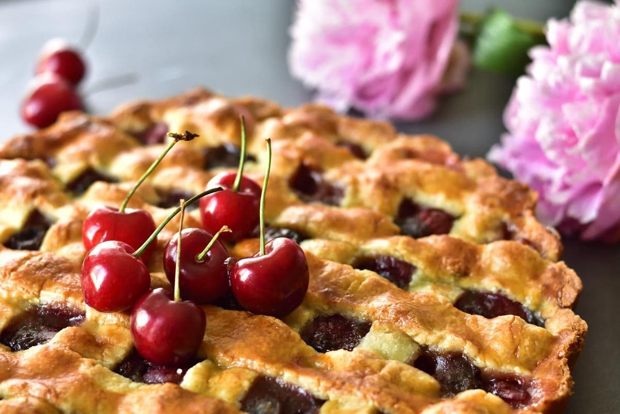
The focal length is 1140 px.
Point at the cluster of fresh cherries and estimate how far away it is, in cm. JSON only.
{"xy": [189, 265], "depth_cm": 34.0}
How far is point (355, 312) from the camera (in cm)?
35.7
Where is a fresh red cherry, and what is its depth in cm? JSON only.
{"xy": [272, 271], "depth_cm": 33.5}
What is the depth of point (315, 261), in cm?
37.6
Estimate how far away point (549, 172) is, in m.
0.442
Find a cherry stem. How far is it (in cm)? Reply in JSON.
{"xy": [262, 197], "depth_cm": 35.2}
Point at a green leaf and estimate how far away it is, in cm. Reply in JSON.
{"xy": [505, 43], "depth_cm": 52.6}
